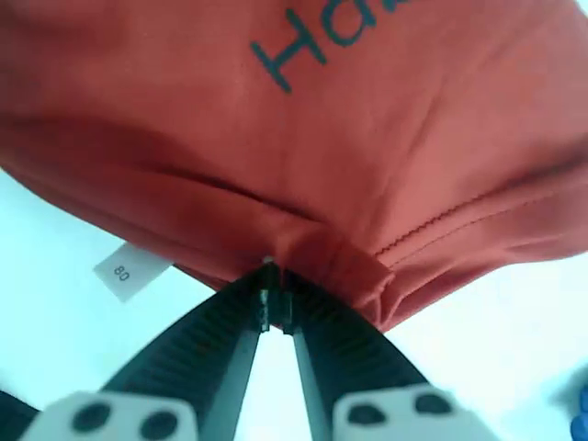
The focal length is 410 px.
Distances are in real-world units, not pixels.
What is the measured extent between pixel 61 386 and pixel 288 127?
19.6cm

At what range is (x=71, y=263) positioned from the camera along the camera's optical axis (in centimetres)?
18.2

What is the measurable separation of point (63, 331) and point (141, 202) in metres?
0.104

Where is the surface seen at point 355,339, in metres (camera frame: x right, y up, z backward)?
(0.013, -0.029, -0.100)

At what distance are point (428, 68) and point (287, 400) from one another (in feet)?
0.585

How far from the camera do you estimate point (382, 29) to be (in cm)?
12.6

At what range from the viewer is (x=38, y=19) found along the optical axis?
0.127 metres

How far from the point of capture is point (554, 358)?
0.652 ft

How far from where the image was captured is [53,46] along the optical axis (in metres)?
0.130

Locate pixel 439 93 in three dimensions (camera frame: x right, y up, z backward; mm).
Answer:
(44, 41, -135)

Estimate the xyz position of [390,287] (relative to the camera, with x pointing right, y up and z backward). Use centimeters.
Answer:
(3.4, -2.6, -16.2)

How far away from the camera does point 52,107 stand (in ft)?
0.449

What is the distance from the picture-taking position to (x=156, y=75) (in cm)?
13.4

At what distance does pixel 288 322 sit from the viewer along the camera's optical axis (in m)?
0.123

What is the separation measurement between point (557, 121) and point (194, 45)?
0.121m

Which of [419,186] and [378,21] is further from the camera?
[419,186]

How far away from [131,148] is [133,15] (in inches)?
1.64

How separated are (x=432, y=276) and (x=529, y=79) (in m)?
0.076

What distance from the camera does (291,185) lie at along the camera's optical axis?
5.87 inches
